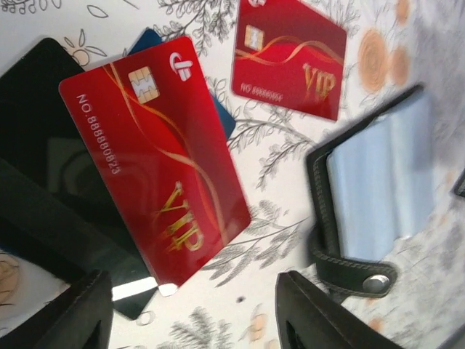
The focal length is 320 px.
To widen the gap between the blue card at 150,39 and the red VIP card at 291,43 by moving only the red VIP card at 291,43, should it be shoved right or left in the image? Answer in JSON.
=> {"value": "right"}
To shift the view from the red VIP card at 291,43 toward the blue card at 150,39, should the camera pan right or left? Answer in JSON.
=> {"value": "left"}
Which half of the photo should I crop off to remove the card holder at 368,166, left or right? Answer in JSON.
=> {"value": "right"}
